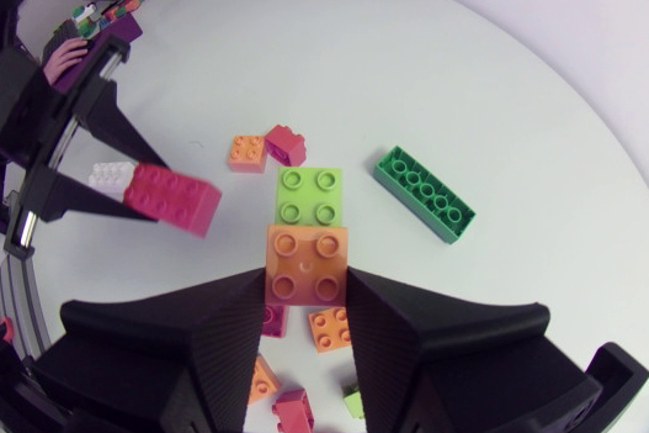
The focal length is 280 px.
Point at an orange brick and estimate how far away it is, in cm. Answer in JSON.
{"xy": [308, 247], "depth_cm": 11.0}
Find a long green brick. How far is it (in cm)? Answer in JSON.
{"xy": [400, 173], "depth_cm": 23.2}
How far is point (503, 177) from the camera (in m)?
0.25
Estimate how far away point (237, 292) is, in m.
0.07
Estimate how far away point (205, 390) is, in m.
0.04
